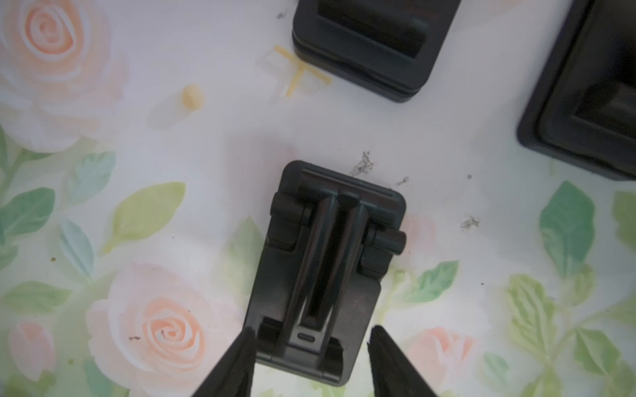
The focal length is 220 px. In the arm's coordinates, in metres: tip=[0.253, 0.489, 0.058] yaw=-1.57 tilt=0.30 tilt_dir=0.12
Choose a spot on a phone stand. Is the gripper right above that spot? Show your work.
Phone stand: at (323, 275)
Spot straight below the gripper: (314, 312)
Offset right in the picture ≈ 0.004 m
Offset up in the picture ≈ 0.018 m
Picture right, in the arm's axes = (cos(yaw), sin(yaw)) = (cos(-1.57), sin(-1.57)) = (0.001, -1.000)
Picture up, in the arm's axes = (-sin(yaw), cos(yaw)) = (1.000, 0.001)
Move = offset right · picture right + offset up · picture up = 0.004 · (0.001, -1.000) + 0.018 · (1.000, 0.001) = (0.018, -0.004) m
Goal = tip + move = (0.253, 0.489) + (0.018, -0.004) = (0.271, 0.485) m
Length of the move = √(0.018² + (-0.004)²) = 0.018 m
Lined up (within 0.02 m)? 0.018 < 0.02, so yes
